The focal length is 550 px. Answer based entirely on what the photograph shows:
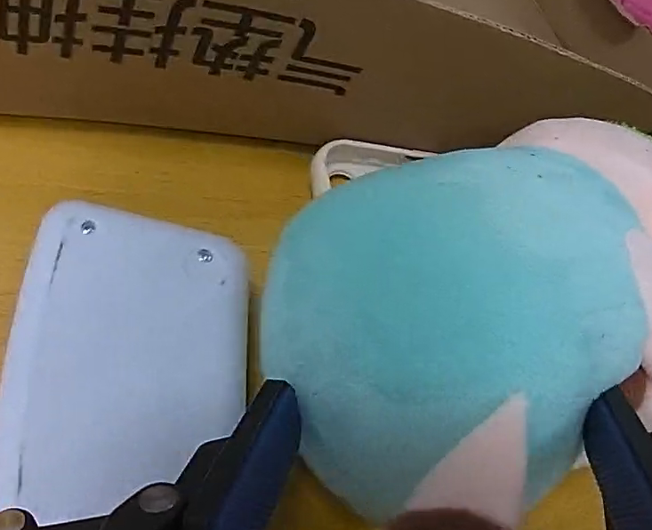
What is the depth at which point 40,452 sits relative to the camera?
0.350ft

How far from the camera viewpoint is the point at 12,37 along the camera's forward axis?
0.453 feet

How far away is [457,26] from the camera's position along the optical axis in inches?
6.61

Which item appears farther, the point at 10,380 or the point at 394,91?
the point at 394,91

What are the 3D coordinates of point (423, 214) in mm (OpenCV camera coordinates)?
(20, -10, 109)

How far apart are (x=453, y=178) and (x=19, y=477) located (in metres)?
0.12

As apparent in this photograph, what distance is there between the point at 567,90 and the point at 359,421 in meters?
0.17

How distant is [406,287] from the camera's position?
104 millimetres

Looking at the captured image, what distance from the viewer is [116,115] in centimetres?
18.1

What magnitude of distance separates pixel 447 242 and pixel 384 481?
50mm

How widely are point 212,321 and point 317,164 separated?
3.49 inches

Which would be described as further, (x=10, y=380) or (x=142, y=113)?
(x=142, y=113)

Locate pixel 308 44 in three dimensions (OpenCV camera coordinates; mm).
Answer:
(-8, -71, 167)

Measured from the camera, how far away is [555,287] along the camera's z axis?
0.10m

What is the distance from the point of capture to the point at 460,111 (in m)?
0.21

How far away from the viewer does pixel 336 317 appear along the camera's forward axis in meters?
0.11

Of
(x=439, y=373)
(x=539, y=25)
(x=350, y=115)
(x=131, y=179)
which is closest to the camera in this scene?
(x=439, y=373)
